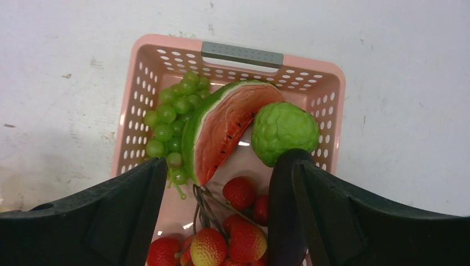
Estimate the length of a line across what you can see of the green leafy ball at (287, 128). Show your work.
Real span ≈ 6.8 cm
Edges: (251, 143), (313, 118)
Apparent span = √((313 - 251)² + (143 - 118)²) = 67 px
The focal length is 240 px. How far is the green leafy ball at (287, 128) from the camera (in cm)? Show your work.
Distance = focal length × real span / apparent span = 240 × 6.8 / 67 = 24.4 cm
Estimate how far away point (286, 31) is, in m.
0.322
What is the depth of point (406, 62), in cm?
33.2
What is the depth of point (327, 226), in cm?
9.6
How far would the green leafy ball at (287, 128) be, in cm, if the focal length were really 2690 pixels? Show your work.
Distance = focal length × real span / apparent span = 2690 × 6.8 / 67 = 273.0 cm
